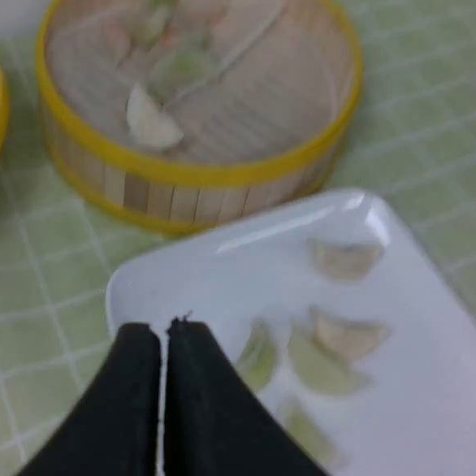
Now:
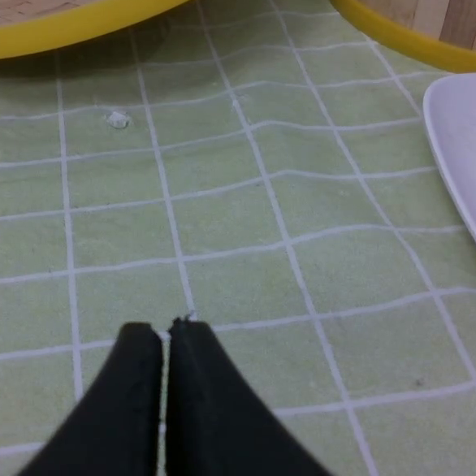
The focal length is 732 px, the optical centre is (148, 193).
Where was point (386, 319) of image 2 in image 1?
out of view
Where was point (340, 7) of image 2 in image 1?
[54, 162]
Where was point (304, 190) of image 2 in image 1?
[30, 380]
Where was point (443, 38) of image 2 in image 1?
[125, 205]
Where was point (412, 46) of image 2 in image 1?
[107, 209]
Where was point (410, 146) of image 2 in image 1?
[107, 315]
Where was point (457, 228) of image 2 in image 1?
hidden
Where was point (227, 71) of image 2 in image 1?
out of view
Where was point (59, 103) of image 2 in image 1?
out of view
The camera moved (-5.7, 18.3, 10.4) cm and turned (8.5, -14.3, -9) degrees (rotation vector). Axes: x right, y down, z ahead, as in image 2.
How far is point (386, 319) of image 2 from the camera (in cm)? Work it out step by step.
Same point in image 1: out of view, so can't triangulate
Estimated depth ≈ 28.9 cm
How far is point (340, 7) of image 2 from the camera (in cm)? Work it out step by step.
Same point in image 1: (54, 162)
Lens distortion: small
With the camera's turn undone = (54, 162) rotated by (-8.5, 14.3, 9) degrees = (235, 271)
Disparity in y = 271 − 7 = 264 px
Pixels from centre = 271 − 193 = 78 px
Depth = (focal length × move down − pixels from centre × move ahead) / disparity = (732 × 18.3 − 78 × 10.4) / 264 = (13395.6 − 811.2) / 264 = 12584.4 / 264 = 47.7 cm
